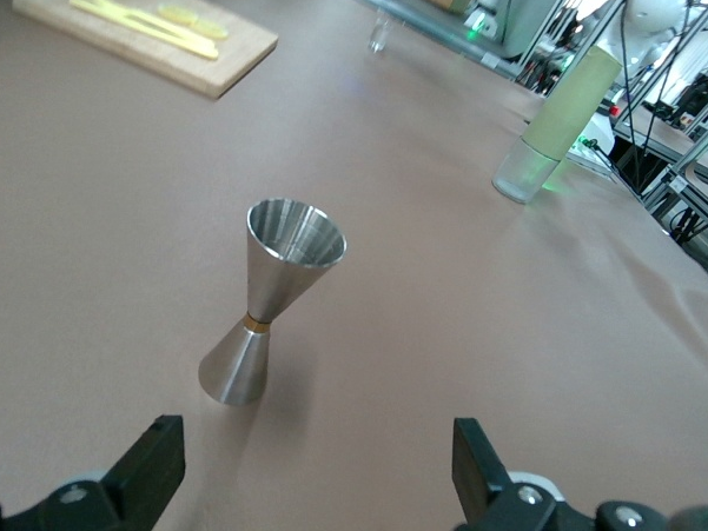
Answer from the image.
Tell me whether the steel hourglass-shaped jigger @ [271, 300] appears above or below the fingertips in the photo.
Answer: Above
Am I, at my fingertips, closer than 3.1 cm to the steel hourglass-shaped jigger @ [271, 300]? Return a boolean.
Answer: False
